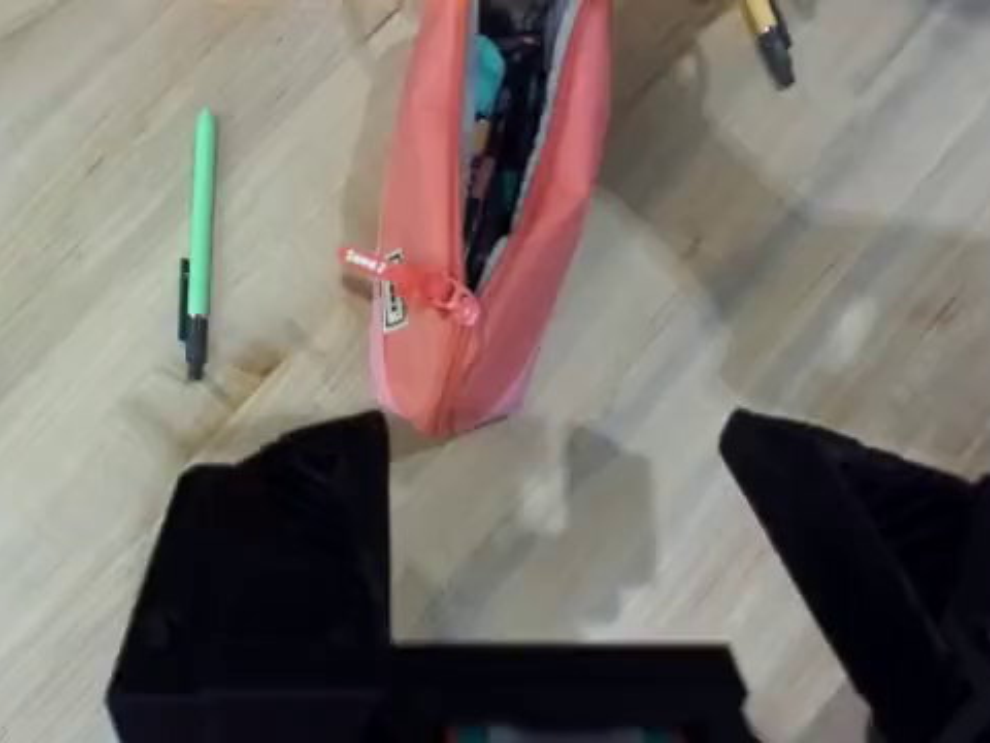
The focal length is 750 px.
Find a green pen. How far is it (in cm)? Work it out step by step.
Pixel: (207, 131)
Edges: (192, 380), (209, 112)
Size in the image = √((209 - 192)² + (380 - 112)²) = 269 px
Real size ≈ 14.4 cm
Depth = focal length · real size / size in the image = 750 · 14.4 / 269 = 40.1 cm
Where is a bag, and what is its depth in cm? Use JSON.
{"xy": [463, 296], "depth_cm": 30.5}
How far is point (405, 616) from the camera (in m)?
0.377
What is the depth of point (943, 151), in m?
0.421
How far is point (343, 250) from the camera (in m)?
0.398
